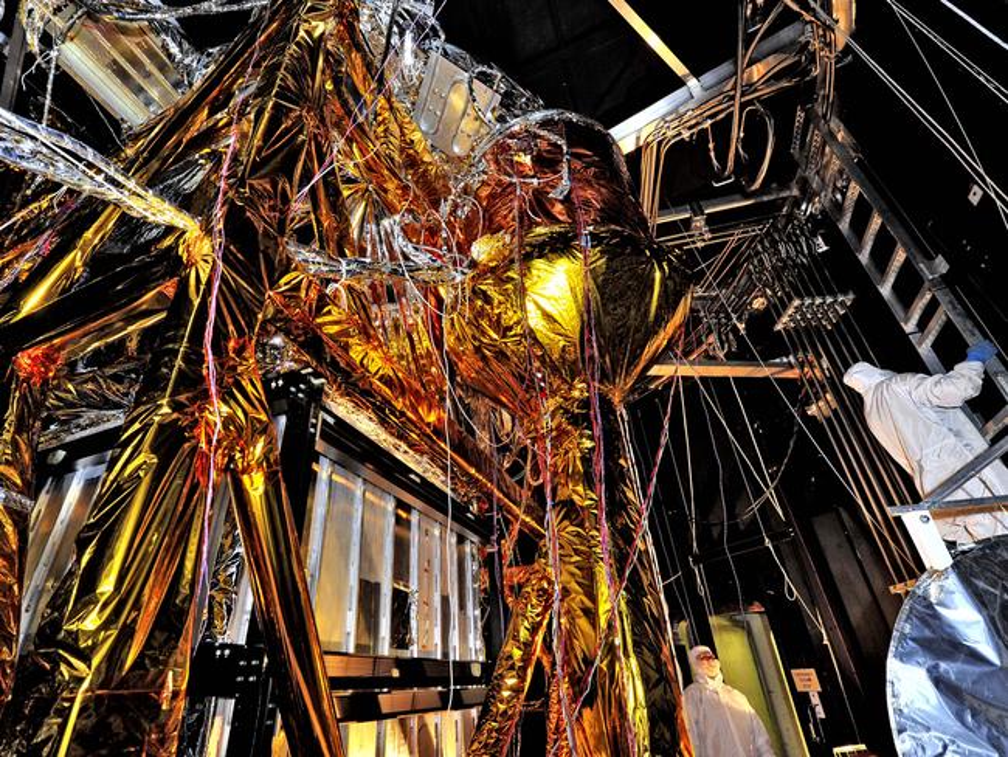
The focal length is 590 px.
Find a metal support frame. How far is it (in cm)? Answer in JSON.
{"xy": [707, 86], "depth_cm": 406.1}
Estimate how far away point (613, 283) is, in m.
2.689
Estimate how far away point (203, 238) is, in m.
2.158
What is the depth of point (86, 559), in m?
1.775
